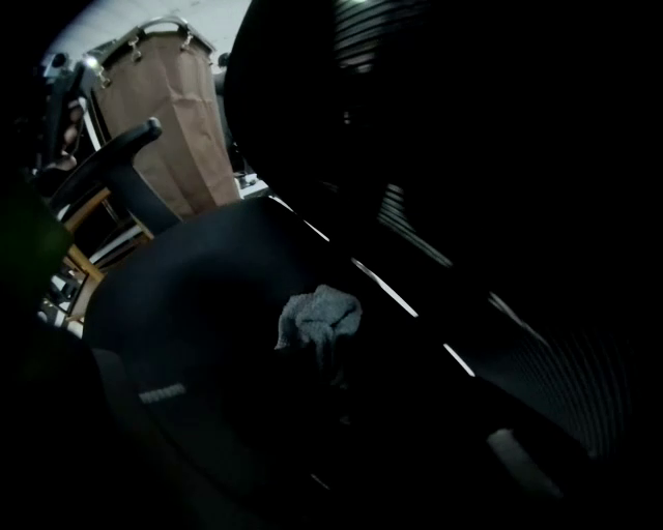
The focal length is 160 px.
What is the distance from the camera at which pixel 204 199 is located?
43.6 centimetres

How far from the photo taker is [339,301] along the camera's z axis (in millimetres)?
99

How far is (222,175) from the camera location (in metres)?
0.50

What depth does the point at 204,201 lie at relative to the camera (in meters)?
0.44

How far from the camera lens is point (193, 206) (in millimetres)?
448
